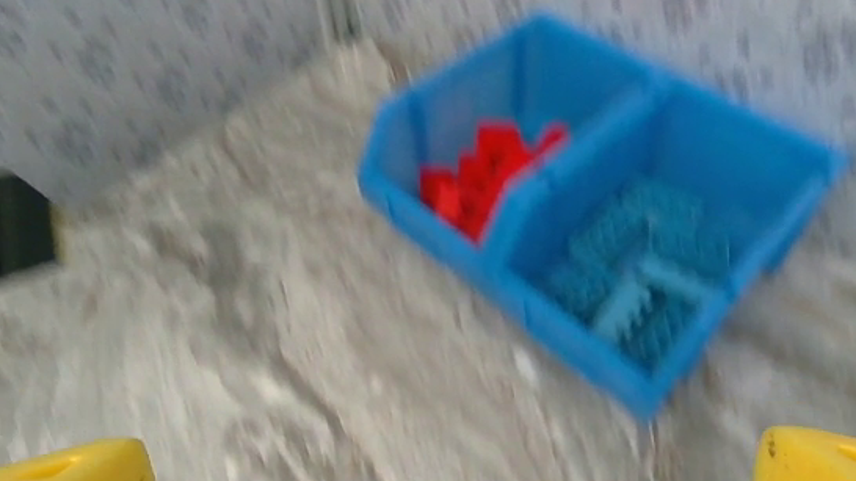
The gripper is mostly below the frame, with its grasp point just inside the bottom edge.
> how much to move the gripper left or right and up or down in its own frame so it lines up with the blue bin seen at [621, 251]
right: 15 centimetres / down: 16 centimetres
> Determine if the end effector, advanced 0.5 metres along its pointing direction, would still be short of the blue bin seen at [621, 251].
nope
